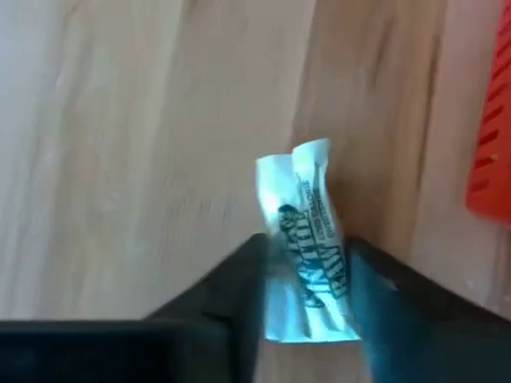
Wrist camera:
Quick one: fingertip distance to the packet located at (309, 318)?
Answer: 0.025 metres
